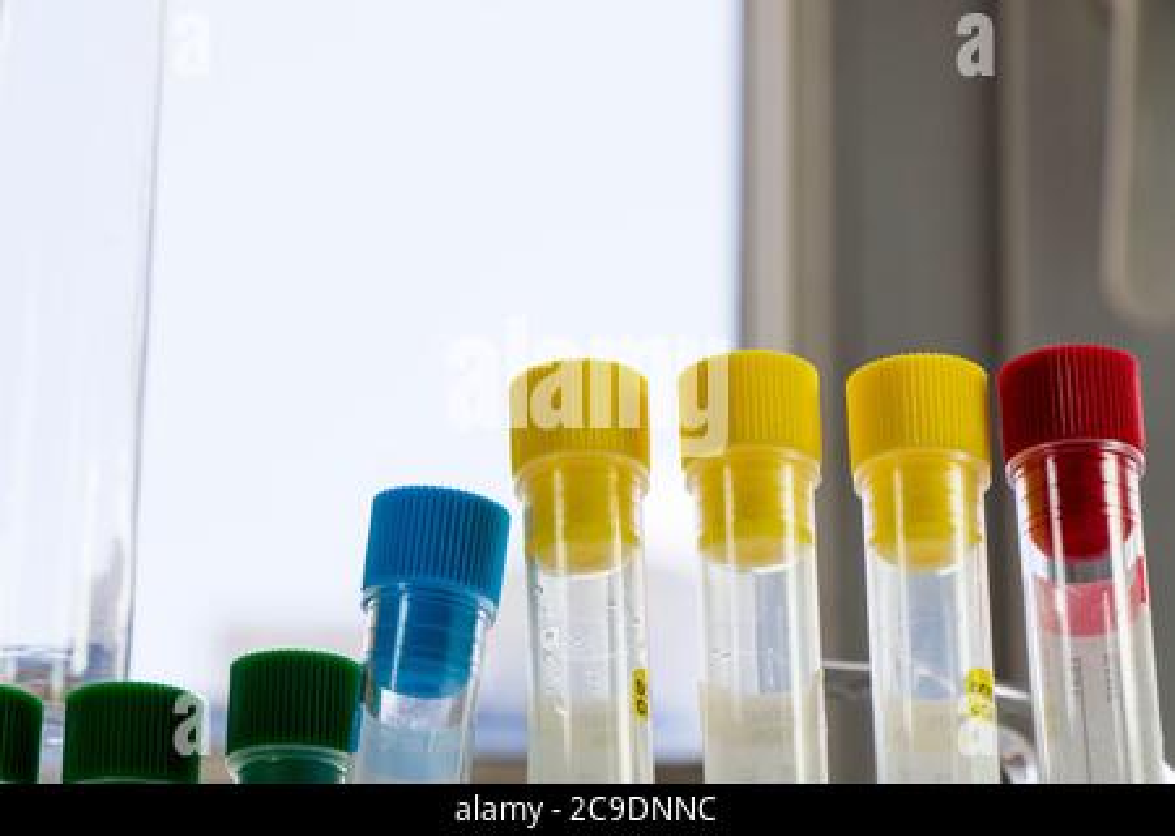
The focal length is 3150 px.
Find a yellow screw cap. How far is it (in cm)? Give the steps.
Location: (750, 406)
Opposite edges: (680, 411), (818, 398)
Span in the image = √((818 − 680)² + (411 − 398)²) = 139 px
Real span ≈ 1.5 cm
Depth = focal length × real span ÷ span in the image = 3150 × 1.5 ÷ 139 = 34.0 cm
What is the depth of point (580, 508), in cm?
34.1
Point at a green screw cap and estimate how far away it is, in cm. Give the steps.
Location: (131, 732)
Opposite edges: (66, 732), (202, 735)
Span in the image = √((202 − 66)² + (735 − 732)²) = 136 px
Real span ≈ 1.5 cm
Depth = focal length × real span ÷ span in the image = 3150 × 1.5 ÷ 136 = 34.7 cm
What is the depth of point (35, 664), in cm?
43.8
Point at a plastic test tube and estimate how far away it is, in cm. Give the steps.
Location: (1084, 560)
Opposite edges: (1064, 346), (1105, 779)
Span in the image = √((1105 − 1064)² + (779 − 346)²) = 435 px
Real span ≈ 4.7 cm
Depth = focal length × real span ÷ span in the image = 3150 × 4.7 ÷ 435 = 34.0 cm
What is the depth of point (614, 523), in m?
0.342
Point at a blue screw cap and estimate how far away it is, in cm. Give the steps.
Location: (432, 586)
Opposite edges: (416, 696), (445, 489)
Span in the image = √((445 − 416)² + (696 − 489)²) = 209 px
Real span ≈ 2.3 cm
Depth = focal length × real span ÷ span in the image = 3150 × 2.3 ÷ 209 = 34.7 cm
